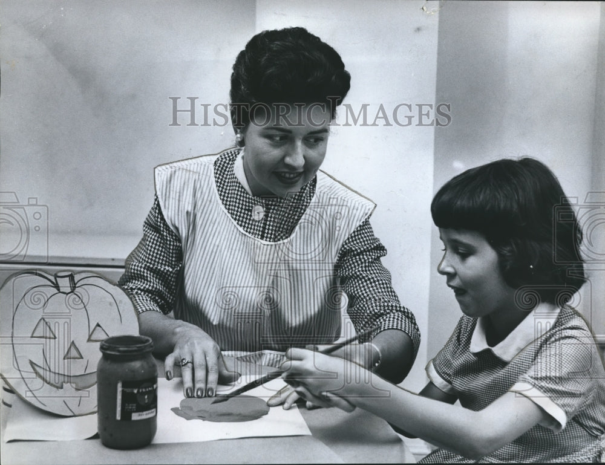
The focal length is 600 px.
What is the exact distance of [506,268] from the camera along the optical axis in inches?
52.1

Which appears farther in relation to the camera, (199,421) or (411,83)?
(411,83)

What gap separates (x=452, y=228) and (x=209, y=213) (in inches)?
22.2

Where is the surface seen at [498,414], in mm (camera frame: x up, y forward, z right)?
(-349, 1157, 375)

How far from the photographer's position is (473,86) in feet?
4.63

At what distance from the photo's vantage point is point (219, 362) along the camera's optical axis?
135 cm

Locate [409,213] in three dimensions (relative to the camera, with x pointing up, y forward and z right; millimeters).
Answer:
(46, 1433, 254)

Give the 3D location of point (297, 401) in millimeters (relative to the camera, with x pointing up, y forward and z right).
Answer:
(-351, 1253, -9)

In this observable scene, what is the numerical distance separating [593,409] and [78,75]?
53.0 inches

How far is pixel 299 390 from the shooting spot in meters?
1.23

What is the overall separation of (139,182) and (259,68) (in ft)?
1.26

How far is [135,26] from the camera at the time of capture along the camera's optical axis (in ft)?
4.52

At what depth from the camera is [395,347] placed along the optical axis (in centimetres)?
140

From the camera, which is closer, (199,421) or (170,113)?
(199,421)

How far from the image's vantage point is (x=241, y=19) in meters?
1.38

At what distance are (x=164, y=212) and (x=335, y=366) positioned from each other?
54 cm

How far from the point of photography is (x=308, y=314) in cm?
141

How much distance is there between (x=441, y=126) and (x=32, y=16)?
98cm

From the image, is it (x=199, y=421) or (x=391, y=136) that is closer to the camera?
(x=199, y=421)

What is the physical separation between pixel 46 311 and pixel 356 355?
68cm

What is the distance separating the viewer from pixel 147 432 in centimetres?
106
